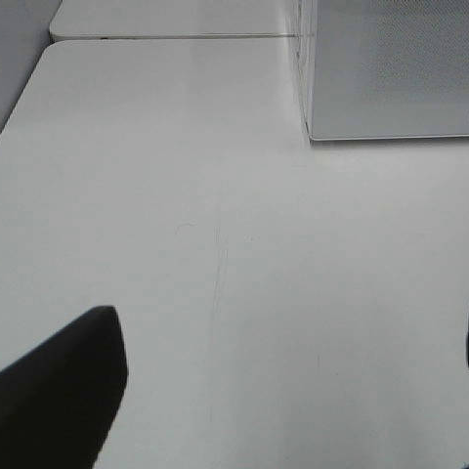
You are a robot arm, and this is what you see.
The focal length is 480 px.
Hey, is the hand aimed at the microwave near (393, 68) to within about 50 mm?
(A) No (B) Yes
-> (A) No
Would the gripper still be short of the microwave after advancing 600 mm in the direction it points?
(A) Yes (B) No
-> (B) No
